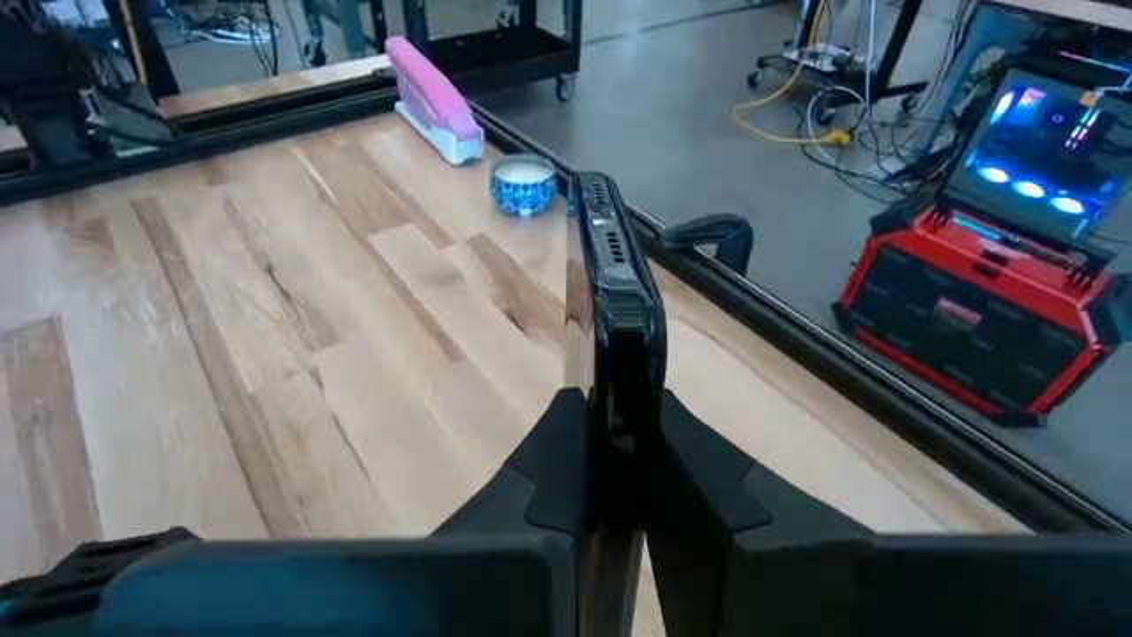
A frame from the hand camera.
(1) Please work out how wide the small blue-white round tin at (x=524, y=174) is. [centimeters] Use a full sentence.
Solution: The small blue-white round tin at (x=524, y=174) measures 6 centimeters across.
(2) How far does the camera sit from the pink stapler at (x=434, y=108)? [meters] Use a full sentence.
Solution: From the lens, the pink stapler at (x=434, y=108) is about 0.60 meters away.
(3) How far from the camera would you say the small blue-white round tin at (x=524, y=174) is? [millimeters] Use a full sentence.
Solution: The depth of the small blue-white round tin at (x=524, y=174) is 533 millimeters.
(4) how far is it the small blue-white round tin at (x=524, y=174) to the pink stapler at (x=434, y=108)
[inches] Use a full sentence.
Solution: Between the small blue-white round tin at (x=524, y=174) and the pink stapler at (x=434, y=108), the distance is 6 inches.
